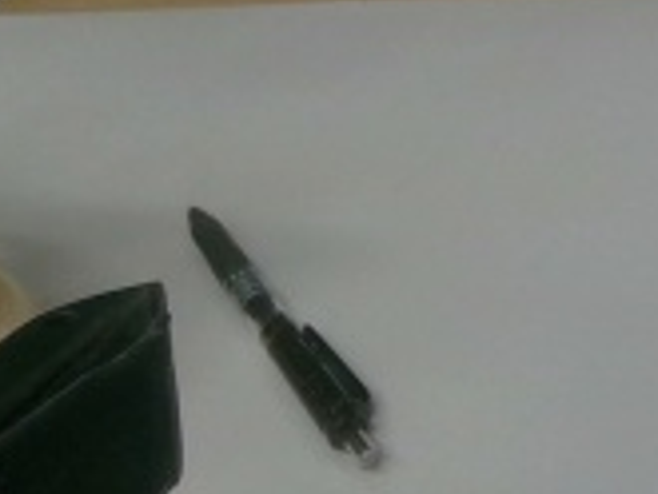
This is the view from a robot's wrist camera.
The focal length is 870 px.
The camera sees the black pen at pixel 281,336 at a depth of 25cm.
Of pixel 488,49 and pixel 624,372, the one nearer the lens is pixel 624,372.
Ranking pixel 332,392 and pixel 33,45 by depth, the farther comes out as pixel 33,45.
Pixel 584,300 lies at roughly 23cm from the camera.
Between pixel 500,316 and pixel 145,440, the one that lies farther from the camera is pixel 500,316.
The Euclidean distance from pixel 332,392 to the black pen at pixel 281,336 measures 3cm.
